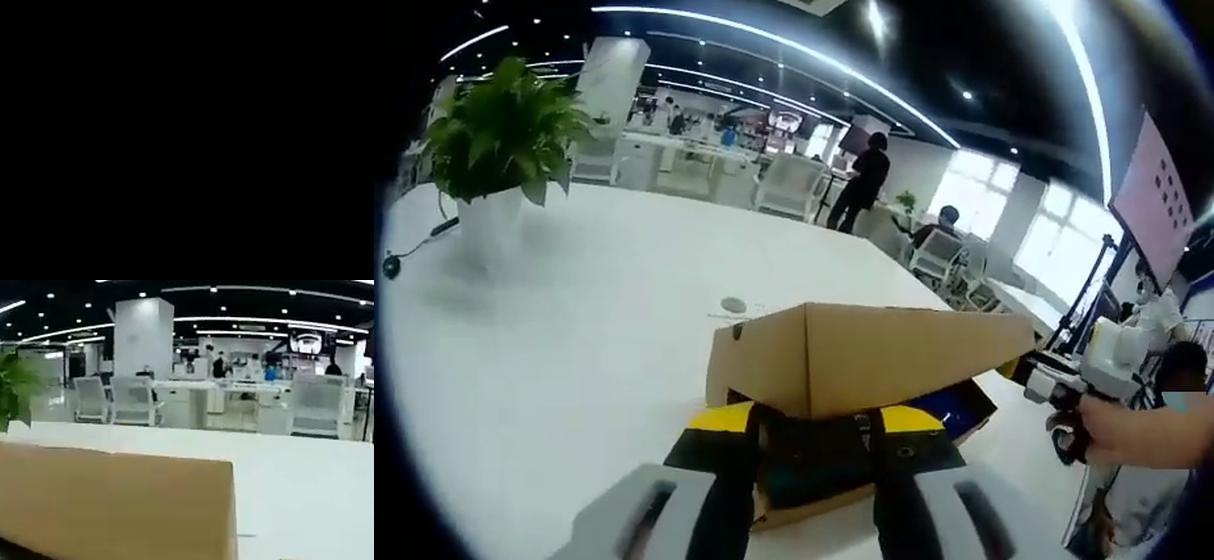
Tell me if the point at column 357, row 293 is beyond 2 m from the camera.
Yes

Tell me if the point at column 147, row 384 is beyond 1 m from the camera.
Yes

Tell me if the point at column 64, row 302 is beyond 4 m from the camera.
Yes

